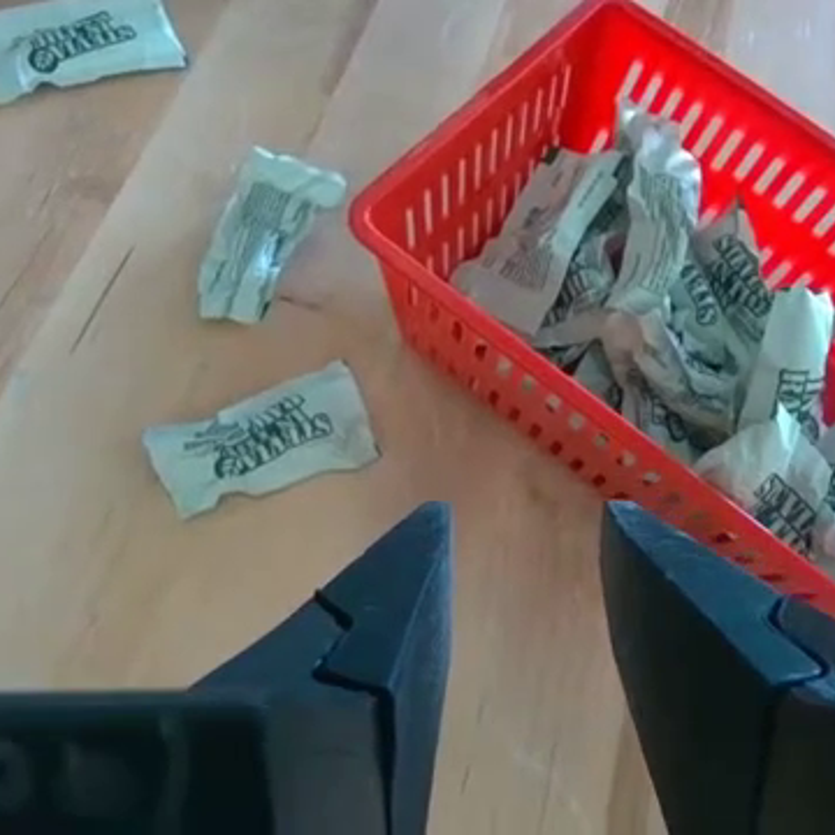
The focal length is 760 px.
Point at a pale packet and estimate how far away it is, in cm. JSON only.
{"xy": [286, 437], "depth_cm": 19.3}
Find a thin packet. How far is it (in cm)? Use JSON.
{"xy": [286, 189], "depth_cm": 21.7}
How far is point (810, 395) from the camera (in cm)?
16.8
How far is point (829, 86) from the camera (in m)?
0.290
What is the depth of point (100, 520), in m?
0.184
